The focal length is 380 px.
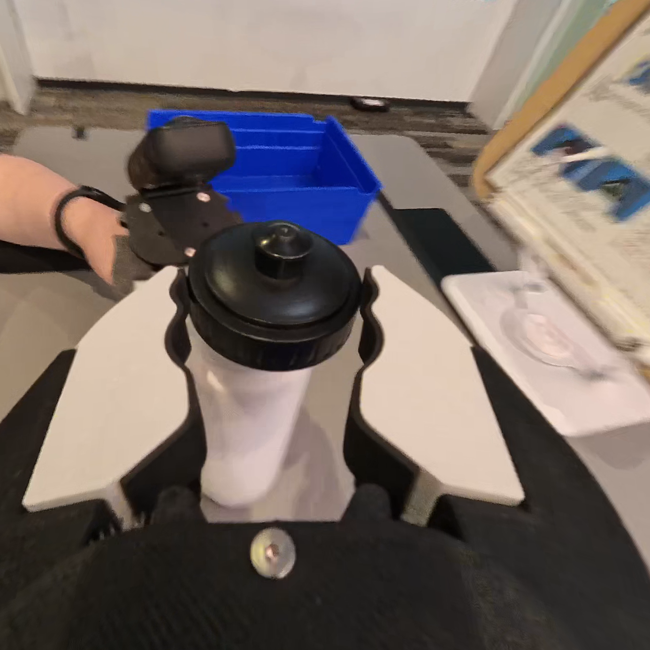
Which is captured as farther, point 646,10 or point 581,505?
point 646,10

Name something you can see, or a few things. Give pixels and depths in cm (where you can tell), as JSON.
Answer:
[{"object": "blue bin", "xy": [292, 179]}, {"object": "lid", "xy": [275, 297], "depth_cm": 12.4}]

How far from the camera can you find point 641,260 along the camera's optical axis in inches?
13.00

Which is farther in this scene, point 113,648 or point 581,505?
point 581,505

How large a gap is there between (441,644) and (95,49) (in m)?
3.08

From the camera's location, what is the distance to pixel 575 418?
17.37 inches

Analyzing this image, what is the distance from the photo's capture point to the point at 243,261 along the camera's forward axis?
0.13 m

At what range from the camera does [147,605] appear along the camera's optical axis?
47 millimetres

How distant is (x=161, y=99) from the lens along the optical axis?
7.576ft

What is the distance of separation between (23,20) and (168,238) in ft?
9.53

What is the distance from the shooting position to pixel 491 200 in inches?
16.51

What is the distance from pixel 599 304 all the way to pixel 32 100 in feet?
9.72

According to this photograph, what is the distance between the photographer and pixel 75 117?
6.411 feet

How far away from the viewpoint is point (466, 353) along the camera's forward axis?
95mm

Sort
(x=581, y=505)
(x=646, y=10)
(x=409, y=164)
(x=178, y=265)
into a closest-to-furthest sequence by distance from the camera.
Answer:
(x=581, y=505) < (x=178, y=265) < (x=646, y=10) < (x=409, y=164)

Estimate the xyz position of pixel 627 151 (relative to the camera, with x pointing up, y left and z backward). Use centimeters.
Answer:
(15.2, -25.3, -34.5)

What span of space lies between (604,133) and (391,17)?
9.772 feet

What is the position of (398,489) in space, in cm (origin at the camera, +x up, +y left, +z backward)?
(-2.9, -1.2, -7.3)
